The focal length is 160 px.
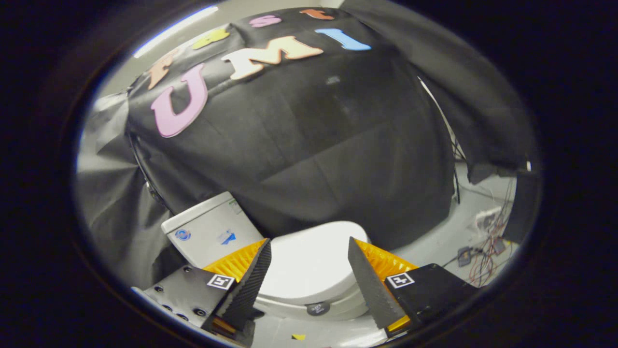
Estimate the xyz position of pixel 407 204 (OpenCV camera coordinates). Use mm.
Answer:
(337, 100, 491)

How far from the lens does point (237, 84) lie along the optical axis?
1.148 ft

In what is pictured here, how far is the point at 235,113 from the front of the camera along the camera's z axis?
38.4cm

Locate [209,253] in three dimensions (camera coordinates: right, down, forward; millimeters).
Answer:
(-352, 285, 393)

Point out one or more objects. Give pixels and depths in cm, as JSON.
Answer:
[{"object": "black cloth wall", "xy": [314, 154], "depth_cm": 43.4}]

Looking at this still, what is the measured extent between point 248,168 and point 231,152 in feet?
0.260

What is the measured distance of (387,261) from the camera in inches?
3.62

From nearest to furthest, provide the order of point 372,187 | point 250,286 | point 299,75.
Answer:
point 250,286 < point 299,75 < point 372,187

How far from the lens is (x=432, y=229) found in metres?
0.546

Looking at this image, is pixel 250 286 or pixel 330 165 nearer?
pixel 250 286

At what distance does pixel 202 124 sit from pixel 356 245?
543mm

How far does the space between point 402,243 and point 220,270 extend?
706 mm

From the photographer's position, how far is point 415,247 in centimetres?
57.2

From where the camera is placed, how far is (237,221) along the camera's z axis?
0.563 metres

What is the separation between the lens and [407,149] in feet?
1.398

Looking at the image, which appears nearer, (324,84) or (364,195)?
(324,84)

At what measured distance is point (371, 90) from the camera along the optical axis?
372mm

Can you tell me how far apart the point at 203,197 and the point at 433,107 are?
97.3cm
